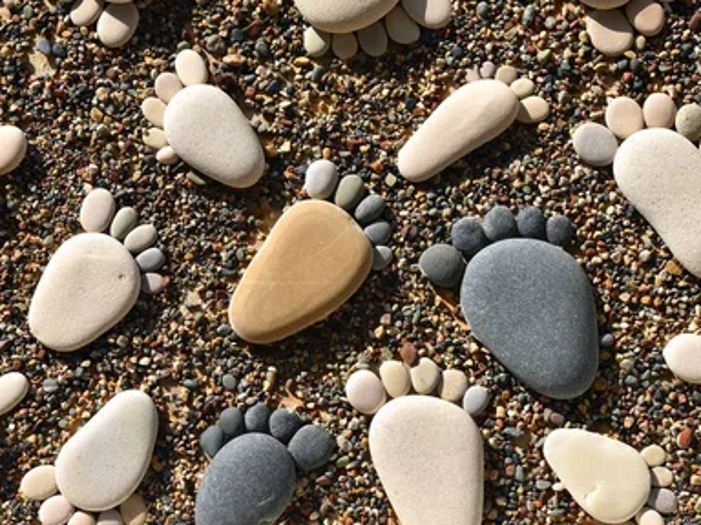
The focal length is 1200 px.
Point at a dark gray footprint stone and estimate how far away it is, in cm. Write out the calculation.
Position in the image: (524, 298)
Edges: (470, 219), (586, 389)
Size in pixels = √((586 − 470)² + (389 − 219)²) = 206 px
Actual size ≈ 8.6 cm
Depth = focal length × actual size / size in pixels = 1200 × 8.6 / 206 = 50.1 cm
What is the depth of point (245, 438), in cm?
50.3
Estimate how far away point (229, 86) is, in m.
0.517
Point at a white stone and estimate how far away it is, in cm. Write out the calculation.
Position in the image: (108, 452)
Edges: (73, 504), (148, 396)
Size in pixels = √((148 − 73)² + (504 − 396)²) = 131 px
Actual size ≈ 5.5 cm
Depth = focal length × actual size / size in pixels = 1200 × 5.5 / 131 = 50.4 cm
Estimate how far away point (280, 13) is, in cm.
51.9
